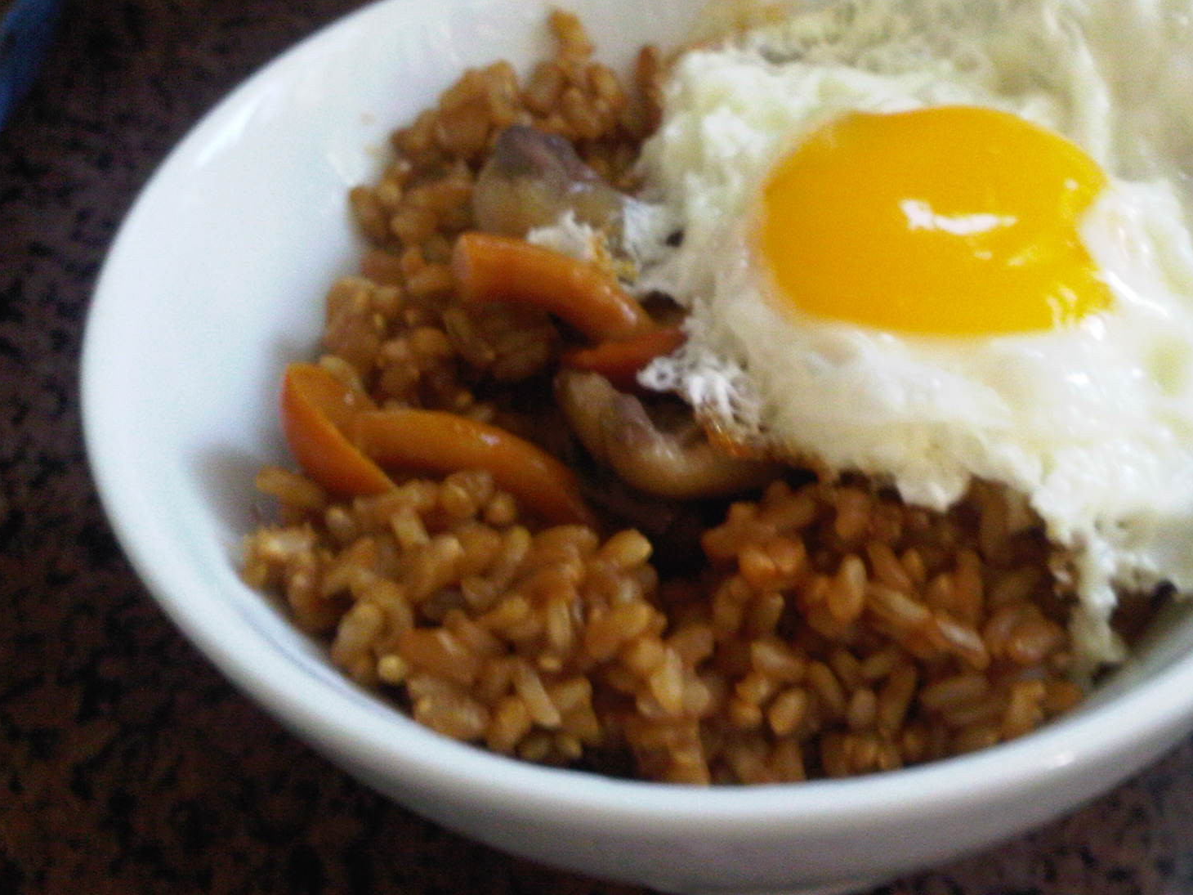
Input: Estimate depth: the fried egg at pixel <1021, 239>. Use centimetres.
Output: That's 20.7 cm.
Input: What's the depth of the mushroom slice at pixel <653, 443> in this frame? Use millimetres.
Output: Maybe 205 mm.
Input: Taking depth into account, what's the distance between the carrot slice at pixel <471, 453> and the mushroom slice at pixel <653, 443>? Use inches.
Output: Close to 1.0 in.
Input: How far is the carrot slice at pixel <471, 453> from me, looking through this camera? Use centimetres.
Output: Maybe 21.0 cm.
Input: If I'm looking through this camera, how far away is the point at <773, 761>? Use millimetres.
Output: Somewhere near 190 mm.
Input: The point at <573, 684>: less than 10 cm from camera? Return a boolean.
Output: False
